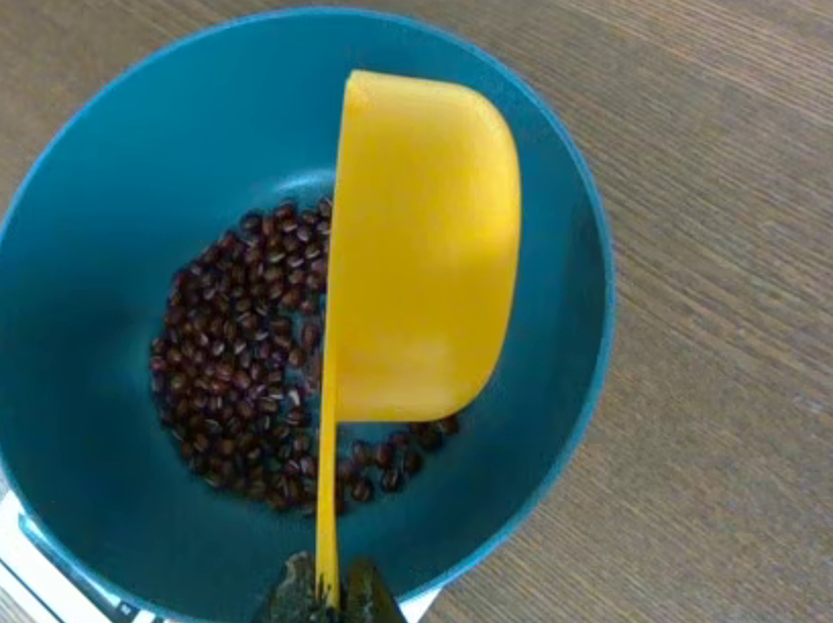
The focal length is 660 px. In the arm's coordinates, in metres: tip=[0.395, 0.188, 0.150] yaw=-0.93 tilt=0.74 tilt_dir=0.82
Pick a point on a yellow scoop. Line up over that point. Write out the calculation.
Yellow scoop: at (428, 172)
Going straight down, the gripper lands at: (405, 561)
Error right in the image ≈ 0.015 m
Error up in the image ≈ 0.065 m
Image right, in the arm's axes = (cos(yaw), sin(yaw)) = (cos(-0.93), sin(-0.93)) = (0.598, -0.802)
Image up, in the arm's axes = (-sin(yaw), cos(yaw)) = (0.802, 0.598)
Move = error right * image right + error up * image up = 0.015 * (0.598, -0.802) + 0.065 * (0.802, 0.598) = (0.061, 0.027) m
Target = tip + move = (0.395, 0.188) + (0.061, 0.027) = (0.456, 0.215) m
Length of the move = sqrt(0.061^2 + 0.027^2) = 0.067 m
Lined up before the move (within 0.02 m)? 0.067 >= 0.02, so no
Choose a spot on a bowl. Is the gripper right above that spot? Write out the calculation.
Bowl: at (202, 139)
Going straight down, the gripper lands at: (405, 561)
Error right in the image ≈ -0.060 m
Error up in the image ≈ 0.133 m
Image right, in the arm's axes = (cos(yaw), sin(yaw)) = (cos(-0.93), sin(-0.93)) = (0.598, -0.802)
Image up, in the arm's axes = (-sin(yaw), cos(yaw)) = (0.802, 0.598)
Move = error right * image right + error up * image up = -0.060 * (0.598, -0.802) + 0.133 * (0.802, 0.598) = (0.071, 0.128) m
Target = tip + move = (0.395, 0.188) + (0.071, 0.128) = (0.466, 0.316) m
Length of the move = sqrt(0.071^2 + 0.128^2) = 0.146 m
Lined up (within 0.02 m)? 0.146 >= 0.02, so no
